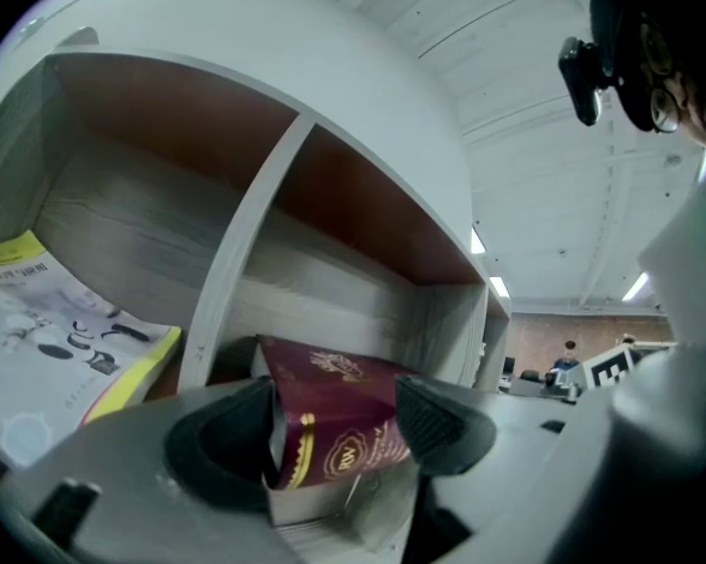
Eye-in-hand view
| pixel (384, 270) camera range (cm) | 30.1 |
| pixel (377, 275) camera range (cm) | 29.2 |
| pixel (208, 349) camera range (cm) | 5.8 |
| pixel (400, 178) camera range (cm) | 13.6 |
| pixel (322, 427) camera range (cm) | 6.2 |
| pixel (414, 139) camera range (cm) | 43.9 |
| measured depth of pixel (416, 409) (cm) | 6.9 |
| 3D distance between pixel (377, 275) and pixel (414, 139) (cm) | 45.0 |
